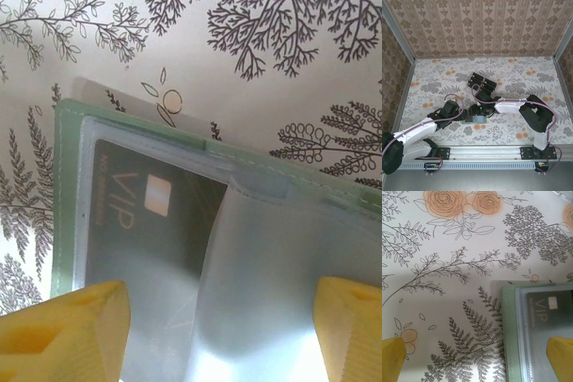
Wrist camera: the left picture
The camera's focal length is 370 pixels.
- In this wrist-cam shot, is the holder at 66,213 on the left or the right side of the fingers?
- I'd say left.
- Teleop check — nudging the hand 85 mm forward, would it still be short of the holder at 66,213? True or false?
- False
